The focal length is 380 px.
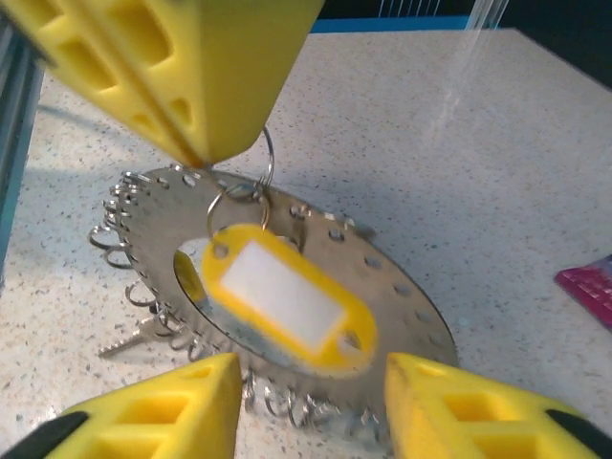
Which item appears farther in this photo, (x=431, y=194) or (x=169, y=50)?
(x=431, y=194)

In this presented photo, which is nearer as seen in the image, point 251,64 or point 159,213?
point 251,64

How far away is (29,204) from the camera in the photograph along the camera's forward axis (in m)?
0.276

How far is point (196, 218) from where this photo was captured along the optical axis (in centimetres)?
12.2

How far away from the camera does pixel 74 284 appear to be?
0.778 feet

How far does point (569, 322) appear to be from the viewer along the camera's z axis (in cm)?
25.8

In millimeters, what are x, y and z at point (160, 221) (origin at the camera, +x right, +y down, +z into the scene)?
(-51, -4, 130)

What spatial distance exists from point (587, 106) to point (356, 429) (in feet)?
1.676

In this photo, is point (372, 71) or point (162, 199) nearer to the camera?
point (162, 199)

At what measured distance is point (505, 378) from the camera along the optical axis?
8.96 inches

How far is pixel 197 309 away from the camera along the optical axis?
16.6 cm

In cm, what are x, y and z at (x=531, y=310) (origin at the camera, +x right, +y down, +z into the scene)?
(15.8, 5.4, 26.2)

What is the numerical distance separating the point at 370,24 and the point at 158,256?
617 millimetres

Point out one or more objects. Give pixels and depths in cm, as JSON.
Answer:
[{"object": "worktop", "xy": [478, 143], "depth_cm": 39.3}]

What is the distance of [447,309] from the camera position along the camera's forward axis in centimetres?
25.6

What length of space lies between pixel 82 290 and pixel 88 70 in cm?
20.6

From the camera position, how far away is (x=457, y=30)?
66.7 cm

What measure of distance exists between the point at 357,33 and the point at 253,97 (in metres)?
0.557
